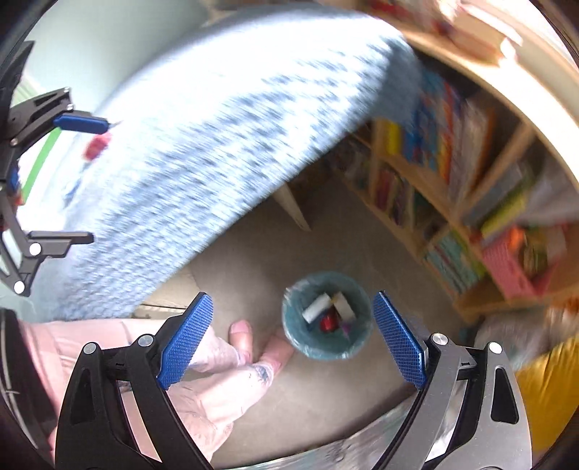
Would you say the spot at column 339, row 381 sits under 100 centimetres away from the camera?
Yes
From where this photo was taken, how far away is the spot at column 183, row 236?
Around 30.3 centimetres
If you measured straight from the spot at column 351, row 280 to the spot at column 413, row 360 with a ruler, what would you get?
Around 52.6 centimetres
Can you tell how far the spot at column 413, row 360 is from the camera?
Around 6.4 centimetres
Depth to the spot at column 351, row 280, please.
Around 57.2 centimetres
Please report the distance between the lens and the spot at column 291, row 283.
Around 88.5 centimetres
